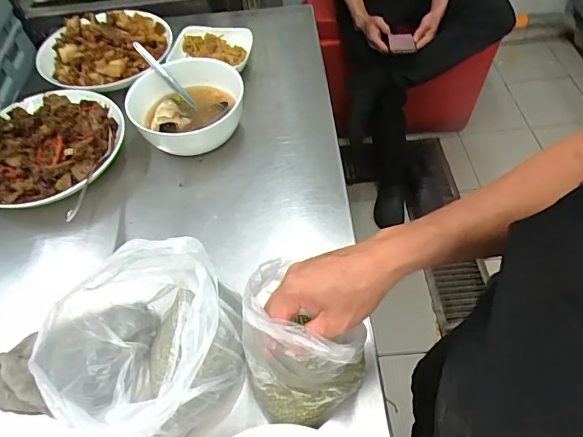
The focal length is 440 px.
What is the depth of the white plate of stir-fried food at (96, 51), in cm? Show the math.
Edges: (35, 59), (172, 40)
Actual size ≈ 26.0 cm
Apparent size = √((172 − 35)² + (59 − 40)²) = 138 px
Distance from the camera = focal length × actual size / apparent size = 440 × 26.0 / 138 = 82.9 cm
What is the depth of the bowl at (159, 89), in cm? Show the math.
Edges: (124, 105), (243, 105)
Actual size ≈ 19.7 cm
Apparent size = 243 − 124 = 119 px
Distance from the camera = focal length × actual size / apparent size = 440 × 19.7 / 119 = 72.8 cm
